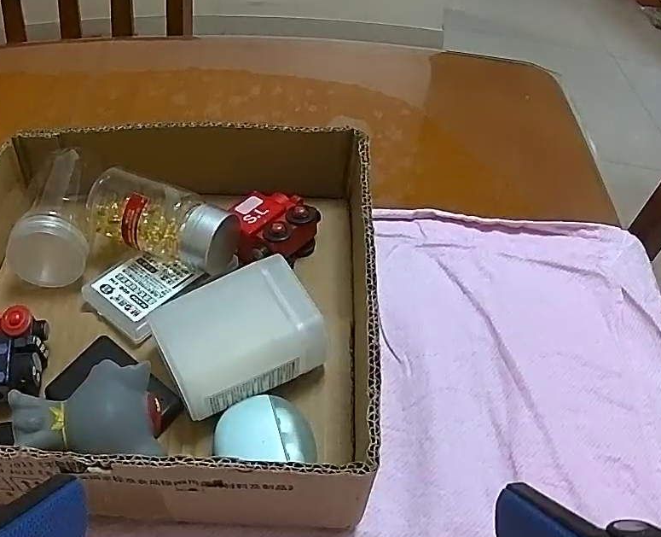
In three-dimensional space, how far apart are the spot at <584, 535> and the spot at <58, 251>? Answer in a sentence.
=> As the crow flies, the spot at <584, 535> to the spot at <58, 251> is 35.4 cm.
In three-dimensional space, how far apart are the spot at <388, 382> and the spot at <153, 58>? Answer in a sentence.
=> As the crow flies, the spot at <388, 382> to the spot at <153, 58> is 43.0 cm.
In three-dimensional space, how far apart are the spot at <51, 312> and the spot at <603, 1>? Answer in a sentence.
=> As the crow flies, the spot at <51, 312> to the spot at <603, 1> is 327.1 cm.
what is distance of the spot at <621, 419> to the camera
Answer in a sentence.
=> The estimated depth of the spot at <621, 419> from the camera is 36.4 cm.
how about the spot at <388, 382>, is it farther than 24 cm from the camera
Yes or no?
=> yes
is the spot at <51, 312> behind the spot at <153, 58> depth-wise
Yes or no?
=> no
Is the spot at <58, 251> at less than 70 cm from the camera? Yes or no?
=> yes
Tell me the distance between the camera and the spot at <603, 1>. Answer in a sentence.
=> In this image, the depth of the spot at <603, 1> is roughly 285.6 cm.
